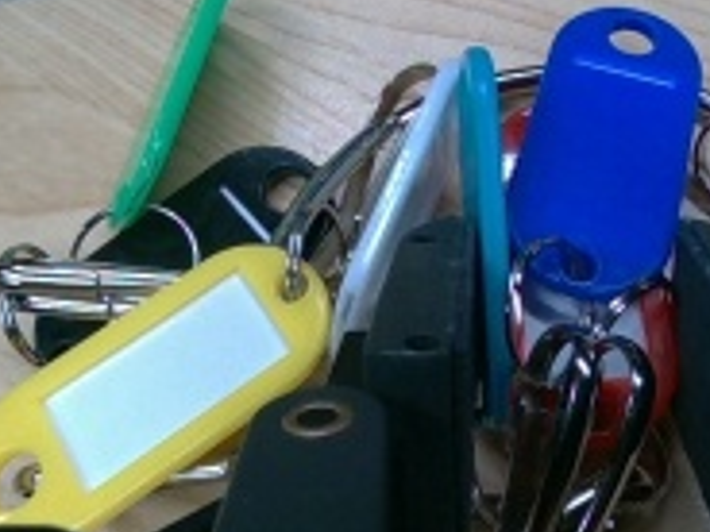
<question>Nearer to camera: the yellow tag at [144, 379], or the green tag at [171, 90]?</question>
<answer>yellow tag</answer>
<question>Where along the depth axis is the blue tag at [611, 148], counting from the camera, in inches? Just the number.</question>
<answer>3.6</answer>
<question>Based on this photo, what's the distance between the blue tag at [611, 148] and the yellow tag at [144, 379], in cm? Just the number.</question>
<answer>5.8</answer>
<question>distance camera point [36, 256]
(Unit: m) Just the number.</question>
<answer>0.137</answer>
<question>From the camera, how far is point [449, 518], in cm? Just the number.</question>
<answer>7.1</answer>
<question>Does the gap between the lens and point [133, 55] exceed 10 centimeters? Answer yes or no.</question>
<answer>yes</answer>
